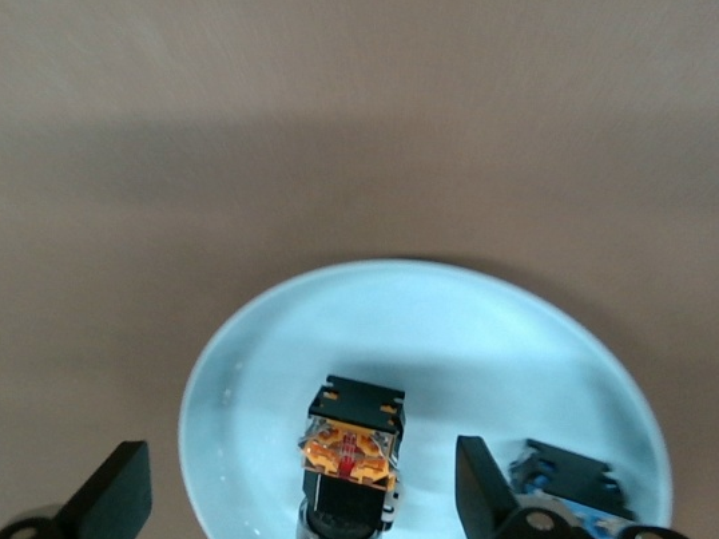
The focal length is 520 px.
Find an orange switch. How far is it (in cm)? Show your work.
Position in the image: (354, 456)
Opposite edges: (304, 470), (396, 478)
Size in pixels = sqrt((396 - 304)^2 + (478 - 470)^2) = 92 px
True size ≈ 3.4 cm
Depth = focal length * true size / size in pixels = 520 * 3.4 / 92 = 19.2 cm
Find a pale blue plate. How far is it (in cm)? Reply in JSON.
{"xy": [444, 329], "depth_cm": 19.3}
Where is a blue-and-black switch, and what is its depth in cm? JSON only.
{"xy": [568, 475], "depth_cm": 18.4}
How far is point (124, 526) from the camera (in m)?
0.13
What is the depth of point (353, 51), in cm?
17.7
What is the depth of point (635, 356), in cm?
18.4
